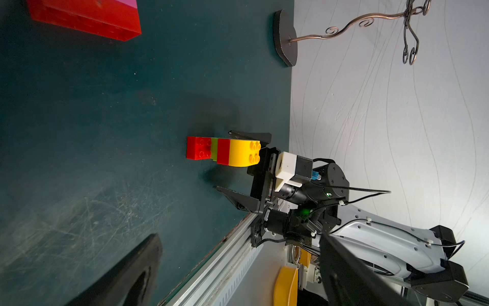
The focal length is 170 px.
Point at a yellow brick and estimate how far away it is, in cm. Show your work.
Pixel: (243, 149)
Edges: (243, 166), (245, 140)
Size in the image = sqrt((245 - 243)^2 + (166 - 140)^2) = 26 px
Real size: about 3.1 cm
Depth = focal length * real size / size in the image = 170 * 3.1 / 26 = 20.3 cm
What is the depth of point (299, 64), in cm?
69.9
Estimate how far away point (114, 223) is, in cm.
17.6
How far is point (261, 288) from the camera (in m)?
0.55
